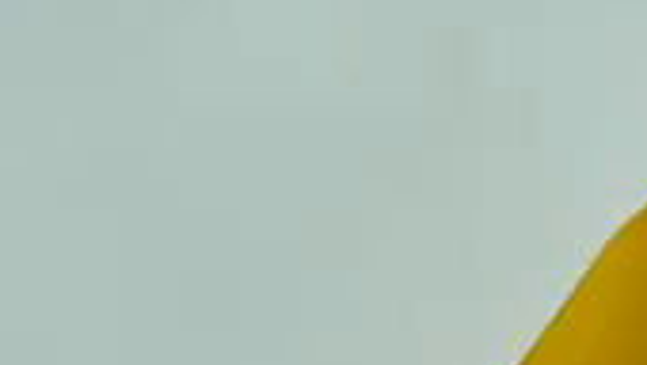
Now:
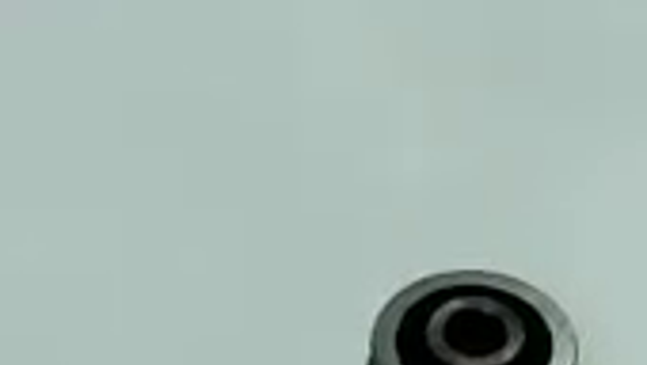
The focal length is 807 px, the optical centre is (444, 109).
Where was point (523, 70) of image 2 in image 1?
[482, 117]
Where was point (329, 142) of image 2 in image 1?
[265, 229]
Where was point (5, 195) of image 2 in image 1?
out of view
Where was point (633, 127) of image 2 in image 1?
[614, 180]
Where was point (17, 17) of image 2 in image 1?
out of view
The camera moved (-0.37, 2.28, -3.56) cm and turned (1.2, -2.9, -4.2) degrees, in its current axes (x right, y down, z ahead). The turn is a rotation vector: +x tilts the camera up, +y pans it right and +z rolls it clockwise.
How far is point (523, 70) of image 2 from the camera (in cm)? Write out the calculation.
Same point in image 1: (482, 117)
Lens distortion: small
Without the rotation = (482, 117) rotated by (-1.2, 2.9, 4.2) degrees = (522, 138)
Shift in y = 138 − 70 = 68 px
Pixels from centre = 138 − 109 = 29 px
Depth = (focal length × move down − pixels from centre × move ahead) / shift = (807 × 2.28 − 29 × (-3.56)) / 68 = (1839.96 − (-103.24)) / 68 = 1943.2 / 68 = 28.6 cm
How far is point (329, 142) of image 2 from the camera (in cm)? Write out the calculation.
Same point in image 1: (265, 229)
Lens distortion: small
Without the rotation = (265, 229) rotated by (-1.2, 2.9, 4.2) degrees = (298, 233)
Shift in y = 233 − 142 = 91 px
Pixels from centre = 233 − 109 = 124 px
Depth = (focal length × move down − pixels from centre × move ahead) / shift = (807 × 2.28 − 124 × (-3.56)) / 91 = (1839.96 − (-441.44)) / 91 = 2281.4 / 91 = 25.1 cm
